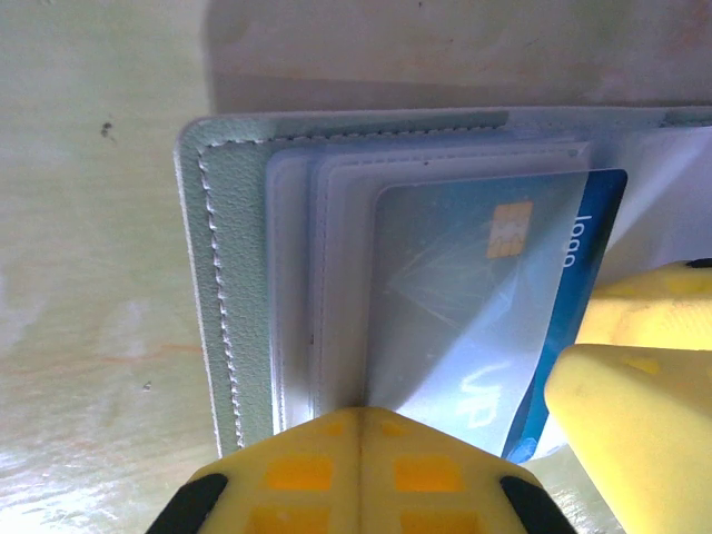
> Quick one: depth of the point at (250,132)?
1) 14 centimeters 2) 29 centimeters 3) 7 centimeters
3
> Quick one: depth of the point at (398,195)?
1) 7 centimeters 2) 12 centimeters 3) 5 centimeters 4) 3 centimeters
1
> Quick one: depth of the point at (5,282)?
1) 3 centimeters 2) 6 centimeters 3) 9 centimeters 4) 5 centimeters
2
